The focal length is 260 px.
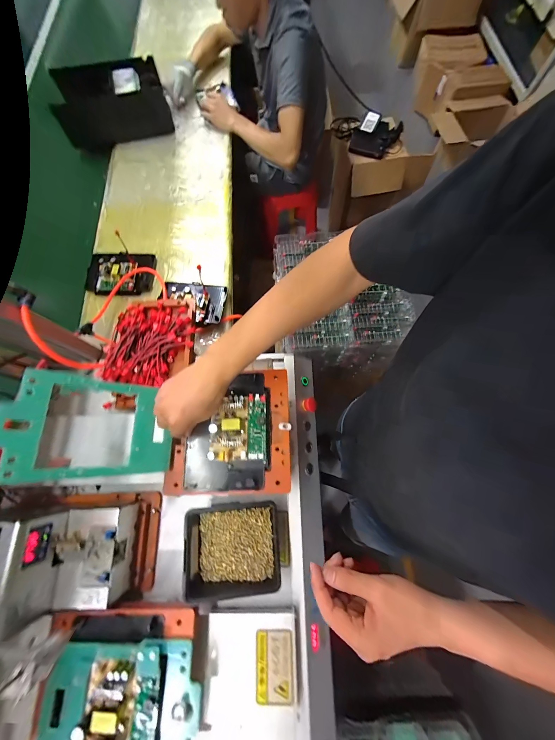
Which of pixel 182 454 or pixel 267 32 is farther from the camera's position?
pixel 267 32

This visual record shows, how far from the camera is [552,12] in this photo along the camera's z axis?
1391 mm

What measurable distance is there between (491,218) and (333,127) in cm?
144.2

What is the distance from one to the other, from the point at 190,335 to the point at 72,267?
2.145 feet

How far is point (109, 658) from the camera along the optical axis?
34.6 centimetres

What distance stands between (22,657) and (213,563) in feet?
0.69

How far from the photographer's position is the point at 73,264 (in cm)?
85.0

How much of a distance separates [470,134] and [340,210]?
1217 mm

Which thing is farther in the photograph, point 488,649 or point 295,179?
point 295,179

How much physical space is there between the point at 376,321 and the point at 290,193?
914 mm

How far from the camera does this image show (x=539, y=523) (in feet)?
0.71

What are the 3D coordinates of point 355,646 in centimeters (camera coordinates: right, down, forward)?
(8.0, 28.1, 26.8)

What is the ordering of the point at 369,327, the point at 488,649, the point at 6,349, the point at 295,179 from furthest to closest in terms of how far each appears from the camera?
the point at 295,179
the point at 369,327
the point at 6,349
the point at 488,649

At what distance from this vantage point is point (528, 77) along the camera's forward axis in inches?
62.51

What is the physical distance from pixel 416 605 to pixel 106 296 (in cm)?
91.6

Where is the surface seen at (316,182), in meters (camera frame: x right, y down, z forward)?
(0.228, -1.086, 1.498)

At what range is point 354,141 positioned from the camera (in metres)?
1.13

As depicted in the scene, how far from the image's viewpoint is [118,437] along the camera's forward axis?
47.1cm

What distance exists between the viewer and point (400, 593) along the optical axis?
27.5cm

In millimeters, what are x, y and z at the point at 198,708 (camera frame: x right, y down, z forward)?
(-99, 426, 335)

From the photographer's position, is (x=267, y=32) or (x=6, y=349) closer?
(x=6, y=349)

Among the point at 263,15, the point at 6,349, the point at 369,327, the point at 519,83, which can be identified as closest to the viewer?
the point at 6,349

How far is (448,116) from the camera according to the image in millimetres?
1632
